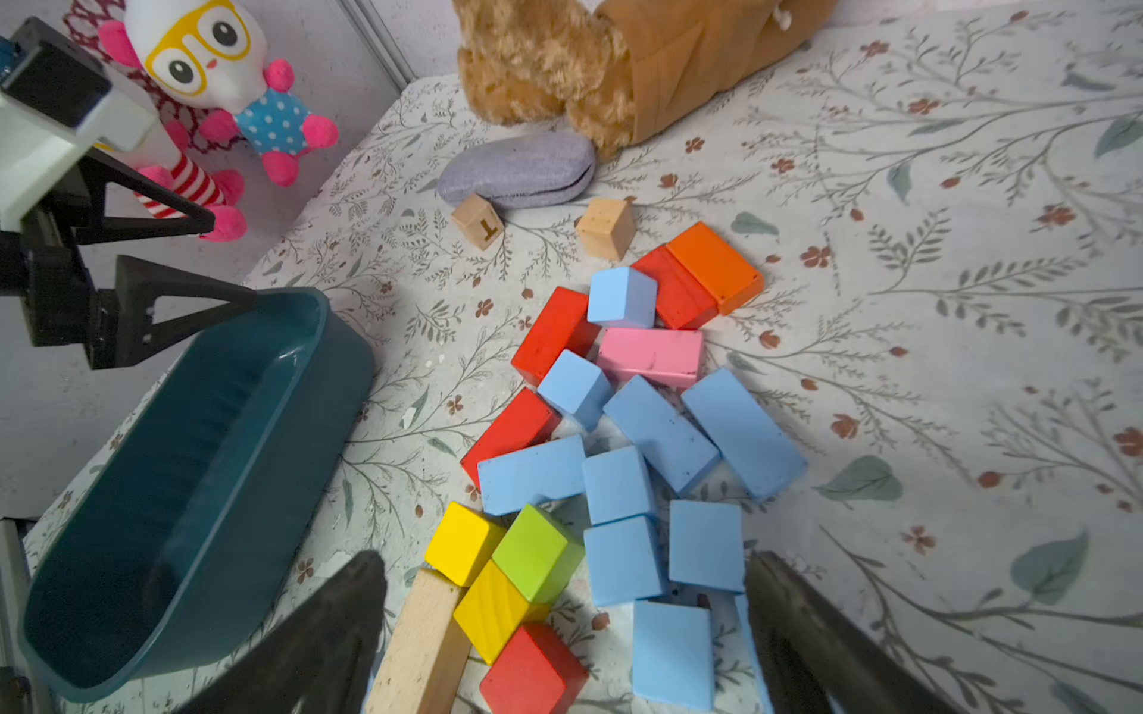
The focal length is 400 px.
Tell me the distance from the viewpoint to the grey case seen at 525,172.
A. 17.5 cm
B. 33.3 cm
B.
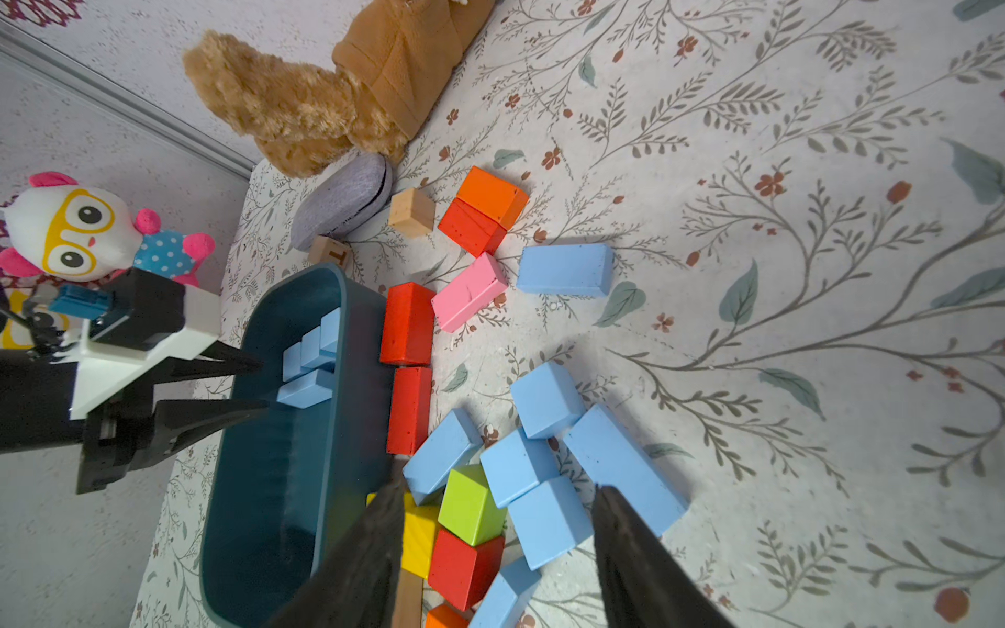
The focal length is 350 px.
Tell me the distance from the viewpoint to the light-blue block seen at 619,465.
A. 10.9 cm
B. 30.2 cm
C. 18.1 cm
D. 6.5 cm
C.
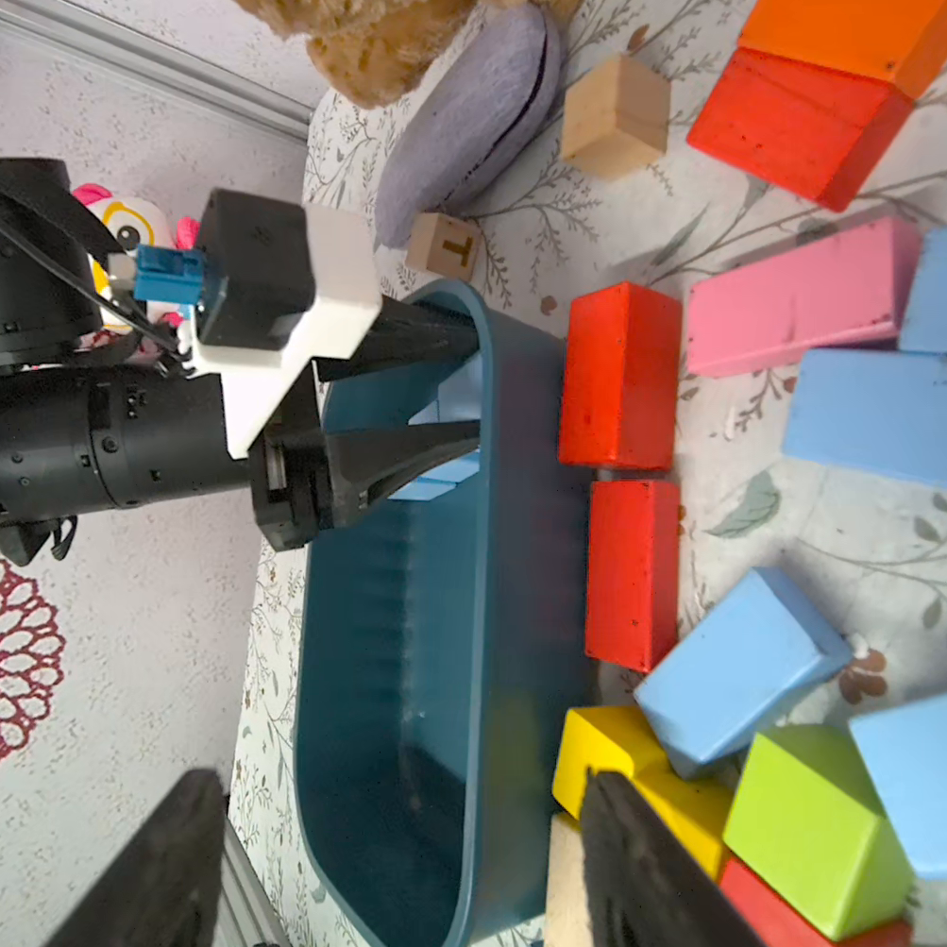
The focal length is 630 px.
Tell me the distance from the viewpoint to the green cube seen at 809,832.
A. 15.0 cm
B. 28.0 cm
A.
